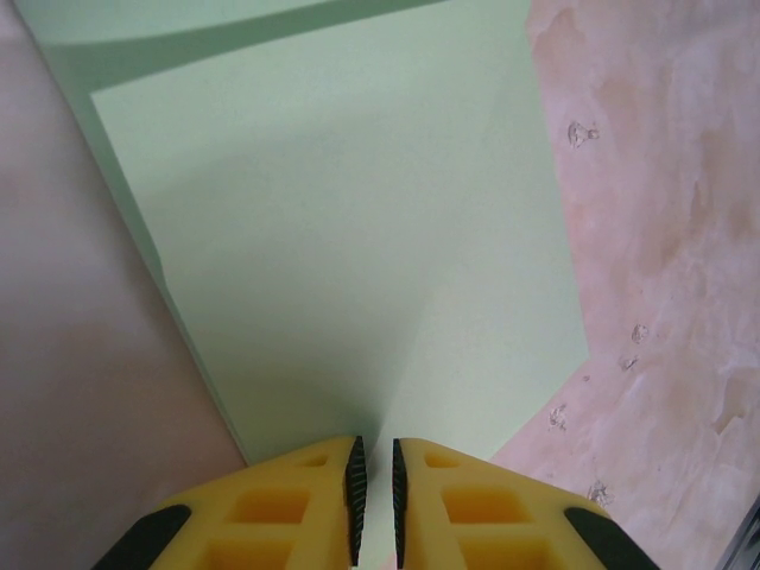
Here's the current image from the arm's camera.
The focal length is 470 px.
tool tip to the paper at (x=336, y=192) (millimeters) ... 53
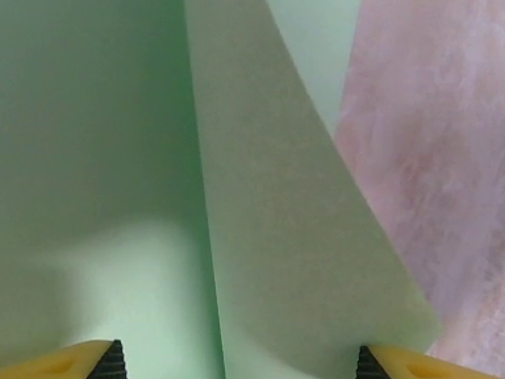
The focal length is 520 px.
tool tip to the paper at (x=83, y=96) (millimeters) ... 56
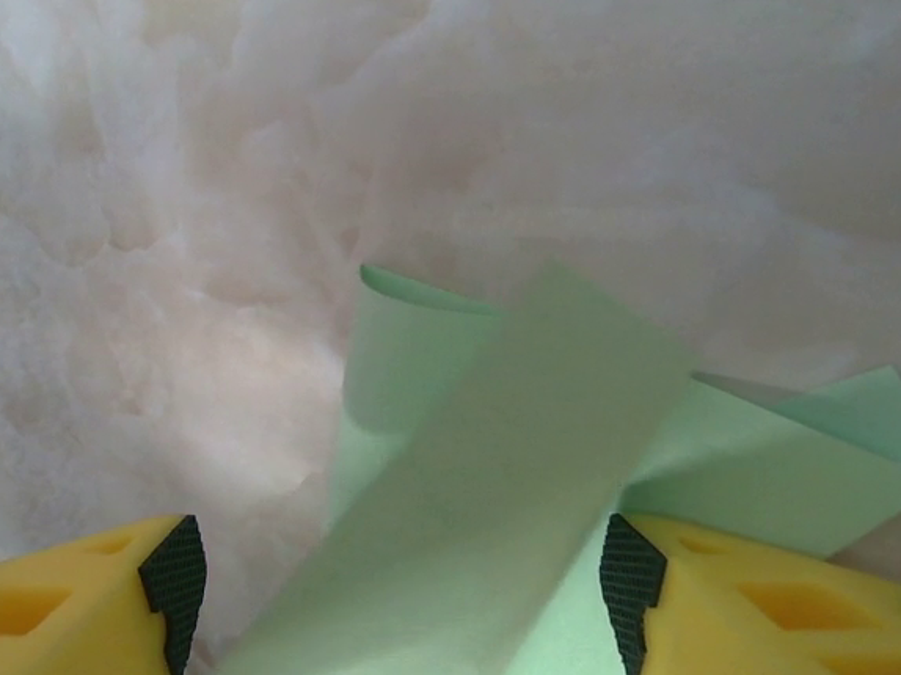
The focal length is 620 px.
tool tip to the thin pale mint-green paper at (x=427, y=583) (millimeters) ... 27
